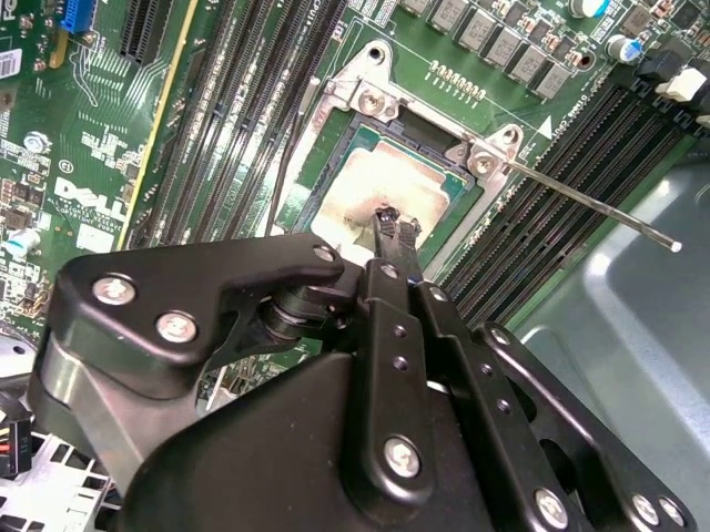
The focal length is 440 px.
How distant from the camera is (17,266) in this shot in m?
0.186

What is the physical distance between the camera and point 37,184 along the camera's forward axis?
16.6cm

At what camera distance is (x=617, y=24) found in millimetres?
138

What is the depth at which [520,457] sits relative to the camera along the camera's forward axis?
0.249 feet

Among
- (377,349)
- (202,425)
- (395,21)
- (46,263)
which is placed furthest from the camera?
(46,263)

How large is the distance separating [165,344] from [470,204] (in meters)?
0.134

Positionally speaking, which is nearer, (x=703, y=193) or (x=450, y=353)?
(x=450, y=353)

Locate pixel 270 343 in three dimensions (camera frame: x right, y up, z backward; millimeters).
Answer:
(-21, -20, -110)

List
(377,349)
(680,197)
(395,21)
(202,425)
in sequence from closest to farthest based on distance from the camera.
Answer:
(202,425), (377,349), (395,21), (680,197)

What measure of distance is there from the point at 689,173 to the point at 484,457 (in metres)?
0.150

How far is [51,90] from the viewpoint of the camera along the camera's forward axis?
14.7 cm

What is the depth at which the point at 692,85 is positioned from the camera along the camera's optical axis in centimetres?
13.3

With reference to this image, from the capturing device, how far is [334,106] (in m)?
0.150

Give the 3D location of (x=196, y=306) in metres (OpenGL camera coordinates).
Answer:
(-0.028, -0.008, -0.077)

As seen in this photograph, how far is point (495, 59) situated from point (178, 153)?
11.2cm

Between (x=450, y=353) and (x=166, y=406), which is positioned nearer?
(x=166, y=406)

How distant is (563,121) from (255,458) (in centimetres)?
15.1

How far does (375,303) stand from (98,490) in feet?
0.735

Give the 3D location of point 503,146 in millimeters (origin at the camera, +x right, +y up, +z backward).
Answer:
(54, 42, -158)

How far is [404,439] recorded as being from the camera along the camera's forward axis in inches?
2.64

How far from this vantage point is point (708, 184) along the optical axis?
15.6cm

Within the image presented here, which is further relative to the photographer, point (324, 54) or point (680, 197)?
point (680, 197)

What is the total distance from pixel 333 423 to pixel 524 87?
0.429 feet
